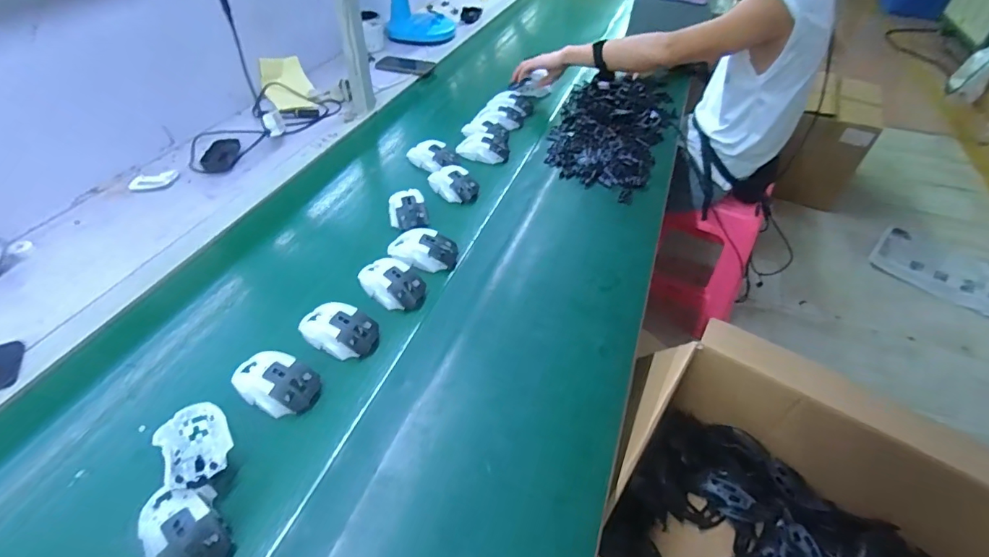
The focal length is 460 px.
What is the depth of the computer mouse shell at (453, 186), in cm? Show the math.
Edge pixels: (429, 185), (479, 185)
Physical size ≈ 9.5 cm
Apparent size = 479 - 429 = 50 px
Depth = focal length · physical size / apparent size = 460 · 9.5 / 50 = 87.4 cm
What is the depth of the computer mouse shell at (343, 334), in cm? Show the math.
Edge pixels: (298, 330), (379, 330)
Physical size ≈ 11.1 cm
Apparent size = 379 - 298 = 81 px
Depth = focal length · physical size / apparent size = 460 · 11.1 / 81 = 63.0 cm
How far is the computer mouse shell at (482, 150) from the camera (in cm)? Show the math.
Edge pixels: (456, 146), (508, 157)
Physical size ≈ 11.3 cm
Apparent size = √((508 - 456)² + (157 - 146)²) = 53 px
Depth = focal length · physical size / apparent size = 460 · 11.3 / 53 = 98.1 cm
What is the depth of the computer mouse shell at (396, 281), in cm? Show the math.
Edge pixels: (360, 284), (425, 284)
Physical size ≈ 9.9 cm
Apparent size = 425 - 360 = 65 px
Depth = focal length · physical size / apparent size = 460 · 9.9 / 65 = 70.1 cm
